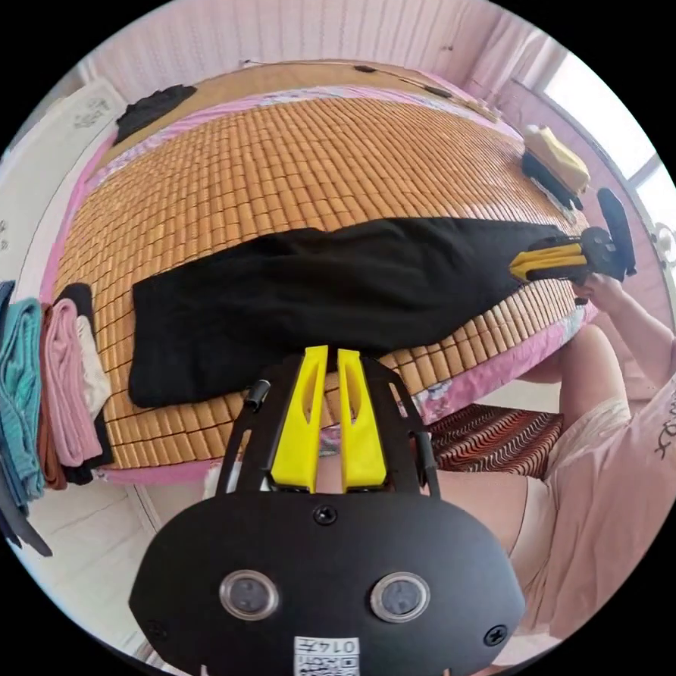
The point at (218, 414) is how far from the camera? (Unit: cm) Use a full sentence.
Measured from the camera, the point at (218, 414) is 24.1 cm away.
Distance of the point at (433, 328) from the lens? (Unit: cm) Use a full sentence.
Measured from the camera, the point at (433, 328) is 28.4 cm away.
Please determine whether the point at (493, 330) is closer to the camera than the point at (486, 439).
yes
